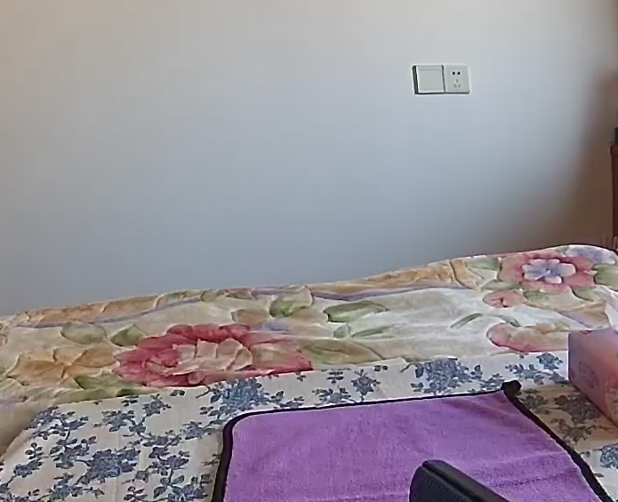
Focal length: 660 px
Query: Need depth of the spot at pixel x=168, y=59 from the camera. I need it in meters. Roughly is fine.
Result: 1.78
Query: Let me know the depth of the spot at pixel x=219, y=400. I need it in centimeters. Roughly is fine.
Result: 69
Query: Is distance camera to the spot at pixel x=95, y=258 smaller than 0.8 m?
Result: Nope
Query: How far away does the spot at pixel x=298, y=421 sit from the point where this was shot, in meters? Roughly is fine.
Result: 0.61
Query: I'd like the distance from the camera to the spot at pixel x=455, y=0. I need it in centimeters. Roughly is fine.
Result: 186
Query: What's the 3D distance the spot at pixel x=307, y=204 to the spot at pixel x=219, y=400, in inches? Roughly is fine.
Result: 49
